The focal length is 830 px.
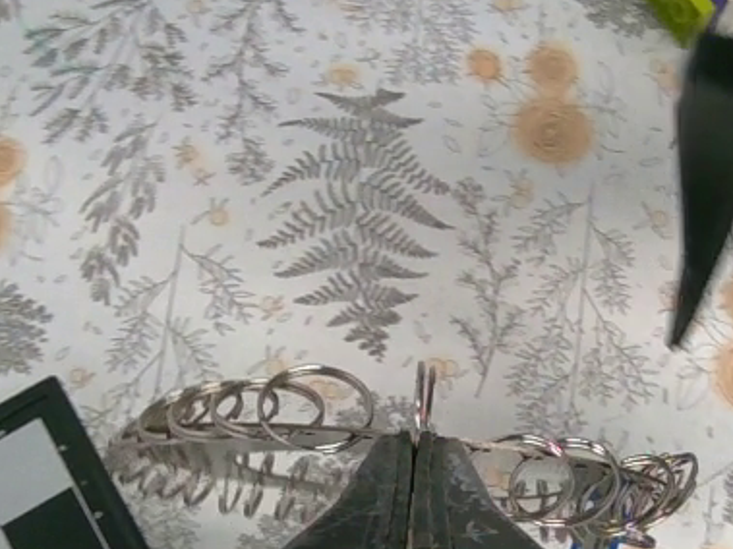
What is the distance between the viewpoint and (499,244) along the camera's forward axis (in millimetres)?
442

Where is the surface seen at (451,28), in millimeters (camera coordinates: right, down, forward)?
(51, -142, 494)

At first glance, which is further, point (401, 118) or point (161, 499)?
point (401, 118)

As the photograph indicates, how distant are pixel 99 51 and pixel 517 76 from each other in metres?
0.23

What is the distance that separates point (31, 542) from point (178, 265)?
150mm

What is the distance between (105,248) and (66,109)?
0.287ft

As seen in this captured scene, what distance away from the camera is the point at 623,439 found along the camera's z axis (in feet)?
1.31

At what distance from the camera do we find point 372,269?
0.44 metres

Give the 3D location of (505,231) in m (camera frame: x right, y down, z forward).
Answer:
(0.075, -0.023, 0.445)

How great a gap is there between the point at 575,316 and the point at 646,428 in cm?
6.8

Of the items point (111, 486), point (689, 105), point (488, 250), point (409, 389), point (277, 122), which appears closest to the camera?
point (689, 105)

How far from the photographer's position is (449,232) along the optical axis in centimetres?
44.5

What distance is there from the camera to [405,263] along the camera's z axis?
439mm

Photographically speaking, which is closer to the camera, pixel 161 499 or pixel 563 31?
pixel 161 499

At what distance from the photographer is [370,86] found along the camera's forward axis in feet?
1.58

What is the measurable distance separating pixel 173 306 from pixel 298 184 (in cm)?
9.3

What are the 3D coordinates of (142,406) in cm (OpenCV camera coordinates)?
(-10.9, 6.5, 41.3)

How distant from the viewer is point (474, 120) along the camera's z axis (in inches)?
18.53

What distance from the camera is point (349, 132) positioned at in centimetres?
46.9

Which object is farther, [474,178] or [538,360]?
[474,178]

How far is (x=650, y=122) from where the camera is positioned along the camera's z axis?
1.537 ft

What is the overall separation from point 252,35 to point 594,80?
19.7 cm

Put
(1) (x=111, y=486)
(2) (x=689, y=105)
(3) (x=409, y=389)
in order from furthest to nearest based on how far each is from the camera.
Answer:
(3) (x=409, y=389), (1) (x=111, y=486), (2) (x=689, y=105)
